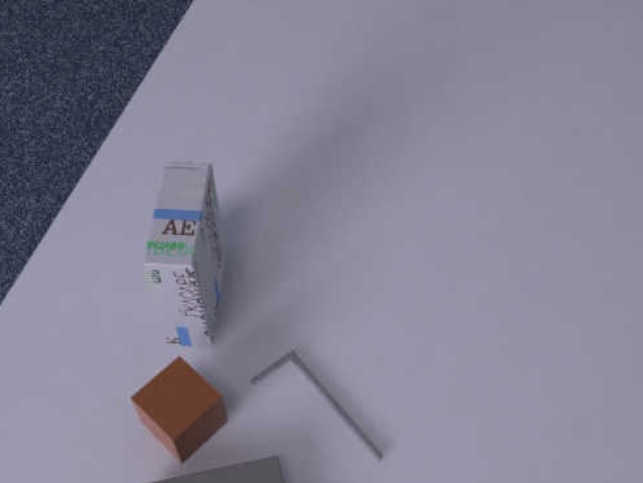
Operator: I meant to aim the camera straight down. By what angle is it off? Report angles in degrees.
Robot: 34
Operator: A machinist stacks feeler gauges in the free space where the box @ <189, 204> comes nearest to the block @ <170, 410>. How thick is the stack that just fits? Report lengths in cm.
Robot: 1.6
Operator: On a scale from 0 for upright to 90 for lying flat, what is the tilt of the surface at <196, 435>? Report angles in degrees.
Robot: 0
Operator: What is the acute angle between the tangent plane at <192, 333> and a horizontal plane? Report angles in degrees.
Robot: 90
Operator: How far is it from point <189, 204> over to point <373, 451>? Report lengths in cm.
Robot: 11.5
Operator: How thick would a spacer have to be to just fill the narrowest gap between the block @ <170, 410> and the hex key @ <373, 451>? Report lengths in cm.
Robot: 1.7
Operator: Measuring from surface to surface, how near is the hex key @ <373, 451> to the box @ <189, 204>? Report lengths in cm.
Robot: 2.2
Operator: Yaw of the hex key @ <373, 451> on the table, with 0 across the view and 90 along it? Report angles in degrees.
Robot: 52
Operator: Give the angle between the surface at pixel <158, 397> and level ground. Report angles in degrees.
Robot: 0
